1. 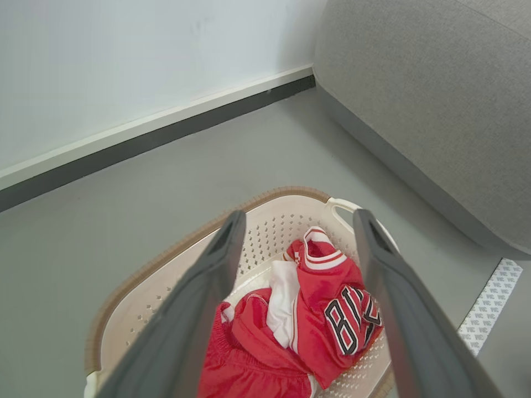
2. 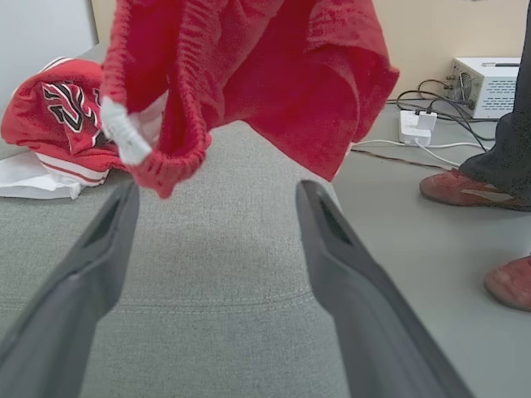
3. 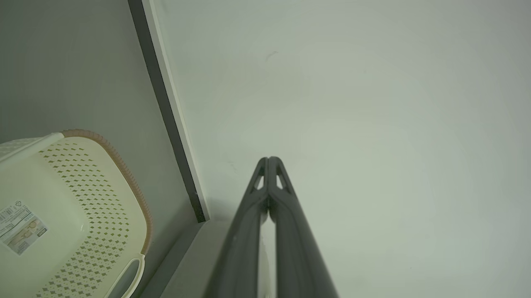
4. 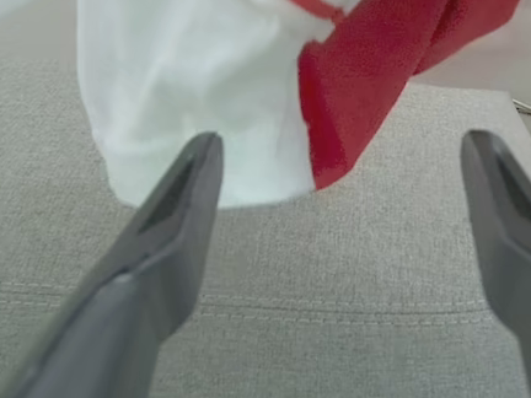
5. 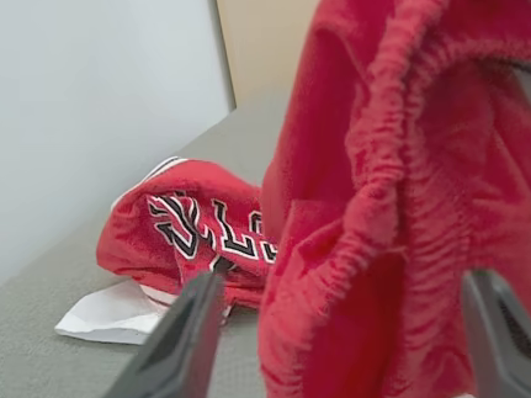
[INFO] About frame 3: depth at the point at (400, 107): 33.9cm
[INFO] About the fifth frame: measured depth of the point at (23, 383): 45.5cm
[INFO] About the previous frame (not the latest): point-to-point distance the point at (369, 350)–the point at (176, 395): 9.2cm
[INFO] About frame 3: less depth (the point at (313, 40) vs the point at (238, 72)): The point at (313, 40)
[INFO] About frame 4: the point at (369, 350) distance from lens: 29.8cm
